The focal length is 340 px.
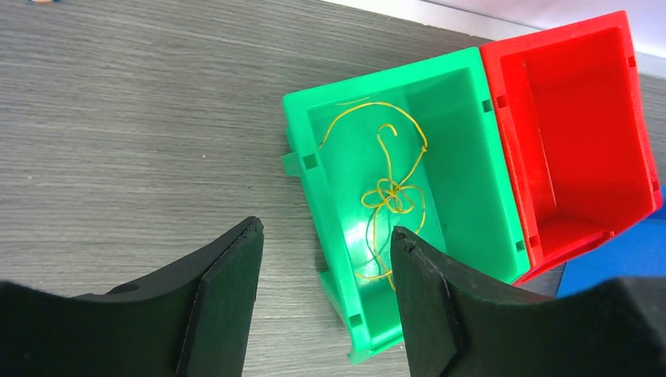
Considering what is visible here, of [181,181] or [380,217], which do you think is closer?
[181,181]

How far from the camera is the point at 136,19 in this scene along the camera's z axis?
21.6cm

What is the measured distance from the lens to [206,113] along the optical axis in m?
0.23

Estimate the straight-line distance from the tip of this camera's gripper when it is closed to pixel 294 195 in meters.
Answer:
0.10

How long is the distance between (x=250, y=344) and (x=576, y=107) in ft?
1.01

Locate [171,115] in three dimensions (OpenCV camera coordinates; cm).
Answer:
(-10.7, -4.9, 22.4)

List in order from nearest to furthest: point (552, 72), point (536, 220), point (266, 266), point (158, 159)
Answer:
point (158, 159) < point (266, 266) < point (552, 72) < point (536, 220)

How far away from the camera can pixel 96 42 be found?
0.21 meters

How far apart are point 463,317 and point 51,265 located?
9.77 inches

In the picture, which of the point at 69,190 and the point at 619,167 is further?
the point at 619,167

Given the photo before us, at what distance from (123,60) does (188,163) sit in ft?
0.25

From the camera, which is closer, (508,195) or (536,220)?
(508,195)

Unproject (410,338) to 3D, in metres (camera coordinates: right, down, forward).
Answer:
(0.026, 0.049, 0.111)

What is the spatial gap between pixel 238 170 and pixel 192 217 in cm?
4.5

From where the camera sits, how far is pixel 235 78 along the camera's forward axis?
23.4 cm

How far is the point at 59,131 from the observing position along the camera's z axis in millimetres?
208

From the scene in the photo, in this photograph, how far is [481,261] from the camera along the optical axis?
0.24 meters

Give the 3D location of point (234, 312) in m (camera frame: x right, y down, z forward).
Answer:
(-0.031, 0.038, 0.105)

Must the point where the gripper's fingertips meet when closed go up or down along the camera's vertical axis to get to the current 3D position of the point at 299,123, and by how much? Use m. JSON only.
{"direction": "up", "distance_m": 0.051}

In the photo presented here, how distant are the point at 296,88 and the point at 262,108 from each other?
0.03 m

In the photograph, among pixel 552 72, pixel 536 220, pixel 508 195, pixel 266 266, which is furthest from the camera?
pixel 536 220

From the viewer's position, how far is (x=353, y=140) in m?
0.26

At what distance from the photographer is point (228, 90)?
0.763ft

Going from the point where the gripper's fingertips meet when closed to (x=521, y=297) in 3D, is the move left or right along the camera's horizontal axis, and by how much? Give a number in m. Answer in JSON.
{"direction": "right", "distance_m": 0.041}

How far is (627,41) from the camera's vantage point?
0.22m

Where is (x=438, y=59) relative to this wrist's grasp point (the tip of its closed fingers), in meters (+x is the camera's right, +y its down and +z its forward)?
(0.062, -0.090, 0.037)

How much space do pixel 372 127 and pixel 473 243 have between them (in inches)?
4.43
